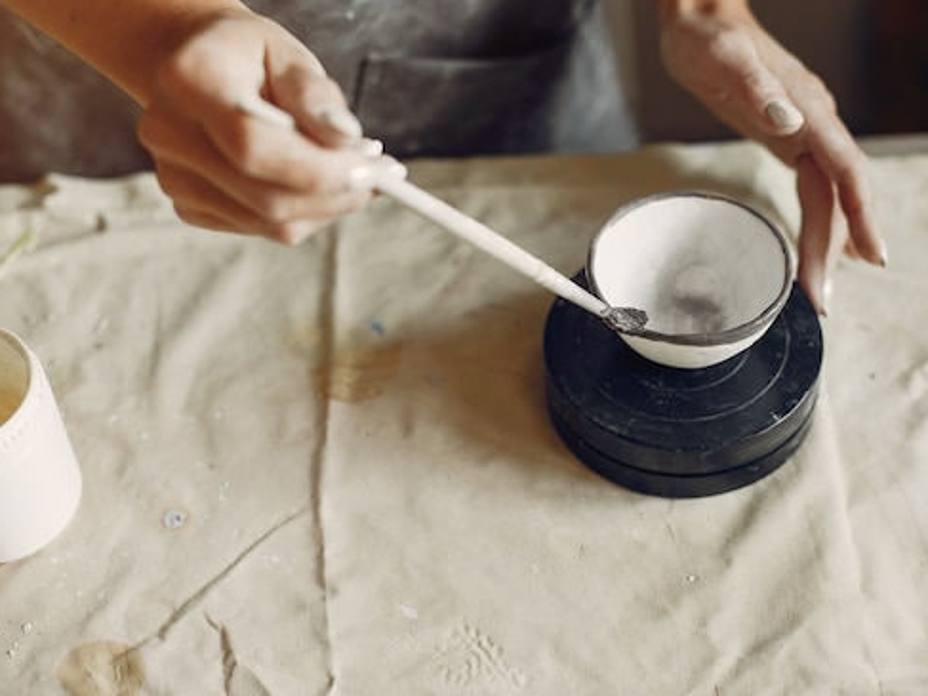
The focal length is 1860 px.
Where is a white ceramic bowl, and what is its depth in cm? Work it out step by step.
Position in the image: (692, 275)
Opposite edges: (589, 250), (787, 298)
Apparent span = sqrt((787 - 589)^2 + (298 - 250)^2) = 204 px
True span: about 10.3 cm
Distance from the camera = focal length * true span / apparent span = 1860 * 10.3 / 204 = 93.9 cm
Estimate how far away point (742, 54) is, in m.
0.98
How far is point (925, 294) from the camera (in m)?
0.98
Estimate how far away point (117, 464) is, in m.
0.91
